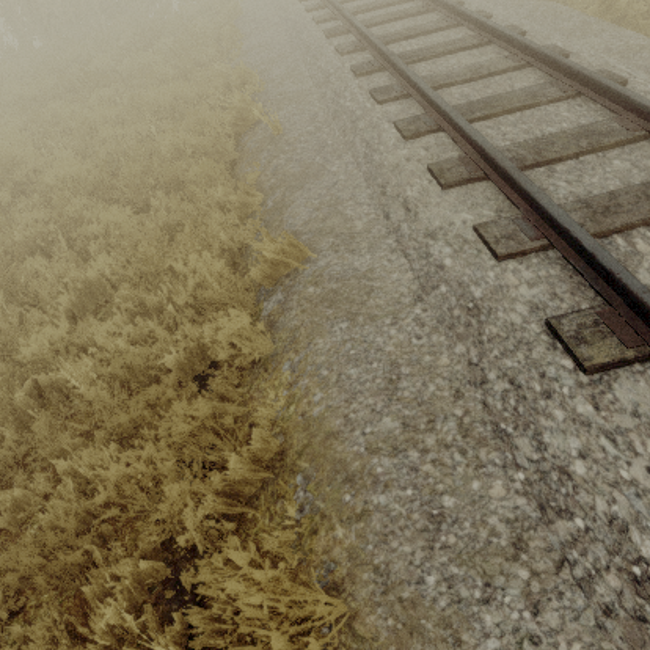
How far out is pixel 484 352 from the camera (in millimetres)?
3241

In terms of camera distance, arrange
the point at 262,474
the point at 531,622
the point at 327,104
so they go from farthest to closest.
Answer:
the point at 327,104, the point at 262,474, the point at 531,622

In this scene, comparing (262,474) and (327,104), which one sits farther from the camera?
(327,104)

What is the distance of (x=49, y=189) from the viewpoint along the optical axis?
7473mm

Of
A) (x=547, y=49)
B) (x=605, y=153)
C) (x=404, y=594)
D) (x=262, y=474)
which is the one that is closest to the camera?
(x=404, y=594)

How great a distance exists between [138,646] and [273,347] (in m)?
2.26

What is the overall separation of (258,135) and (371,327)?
4725mm

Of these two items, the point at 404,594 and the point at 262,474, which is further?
the point at 262,474

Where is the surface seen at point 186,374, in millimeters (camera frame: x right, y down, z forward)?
(-1206, 447, 4369)

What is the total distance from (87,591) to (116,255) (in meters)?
3.76

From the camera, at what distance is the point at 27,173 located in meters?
7.98

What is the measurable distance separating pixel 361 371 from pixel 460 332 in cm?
74

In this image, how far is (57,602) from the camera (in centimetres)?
309

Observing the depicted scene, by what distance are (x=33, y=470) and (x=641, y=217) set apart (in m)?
5.08

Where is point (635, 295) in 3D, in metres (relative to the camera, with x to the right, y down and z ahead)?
(1.82, -0.16, 2.95)

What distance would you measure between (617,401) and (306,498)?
1.86m

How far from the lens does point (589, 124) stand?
16.6ft

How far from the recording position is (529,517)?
2440 millimetres

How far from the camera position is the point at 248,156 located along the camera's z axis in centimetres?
715

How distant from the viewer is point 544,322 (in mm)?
3236

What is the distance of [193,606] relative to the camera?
2.73 metres

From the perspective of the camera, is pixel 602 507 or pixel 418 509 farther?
pixel 418 509

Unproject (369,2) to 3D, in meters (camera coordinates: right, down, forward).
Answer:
(0.90, -6.36, 10.70)
